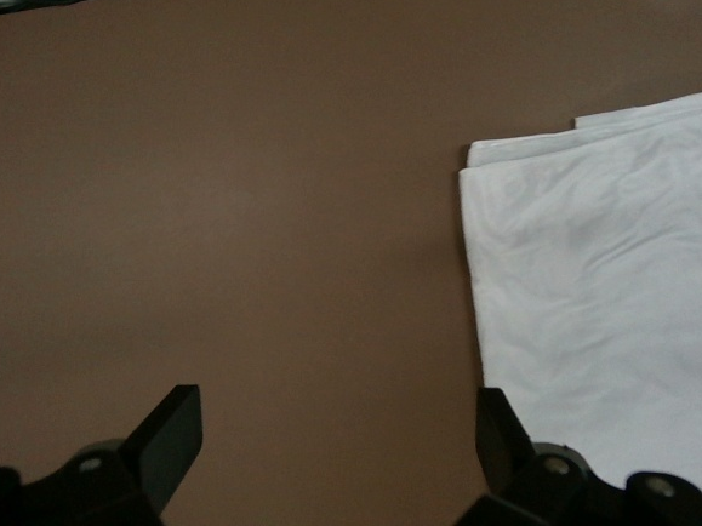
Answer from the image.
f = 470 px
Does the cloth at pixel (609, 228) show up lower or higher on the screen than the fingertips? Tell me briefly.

The cloth at pixel (609, 228) is higher in the photo.

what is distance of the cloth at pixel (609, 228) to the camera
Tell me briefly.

Roughly 49.4 cm from the viewpoint.

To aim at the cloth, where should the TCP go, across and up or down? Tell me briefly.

Just 26.4 cm to the right and 4.6 cm up.

